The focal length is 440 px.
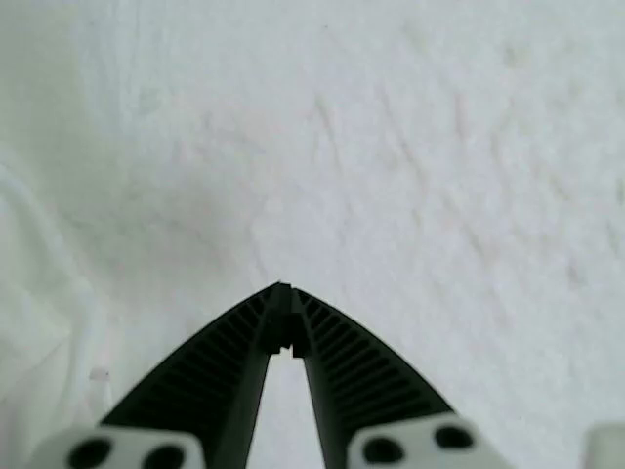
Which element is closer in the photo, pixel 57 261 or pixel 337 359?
pixel 337 359

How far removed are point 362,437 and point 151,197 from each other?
0.123 m

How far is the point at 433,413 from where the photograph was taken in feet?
0.274

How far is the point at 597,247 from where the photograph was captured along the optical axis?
0.163 m

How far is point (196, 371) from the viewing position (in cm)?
9.4

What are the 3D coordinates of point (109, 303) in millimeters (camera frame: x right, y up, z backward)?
(-73, -28, -170)

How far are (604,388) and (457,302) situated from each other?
2.59 inches

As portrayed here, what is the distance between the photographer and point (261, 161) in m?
0.164

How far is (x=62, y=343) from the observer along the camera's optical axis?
0.172m

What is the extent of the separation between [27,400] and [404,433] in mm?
163

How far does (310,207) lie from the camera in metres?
0.166

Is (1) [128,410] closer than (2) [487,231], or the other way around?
(1) [128,410]

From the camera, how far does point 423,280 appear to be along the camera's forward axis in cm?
16.7

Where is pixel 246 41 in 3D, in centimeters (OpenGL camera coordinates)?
(-2.0, 6.7, -16.0)

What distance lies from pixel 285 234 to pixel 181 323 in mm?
53

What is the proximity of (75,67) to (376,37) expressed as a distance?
0.109 meters

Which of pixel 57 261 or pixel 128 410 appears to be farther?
pixel 57 261

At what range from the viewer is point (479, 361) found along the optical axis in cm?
17.0

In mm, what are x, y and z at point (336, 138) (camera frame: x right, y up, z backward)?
(13, 33, -163)

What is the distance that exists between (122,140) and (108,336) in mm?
75

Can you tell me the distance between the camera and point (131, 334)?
0.171 meters
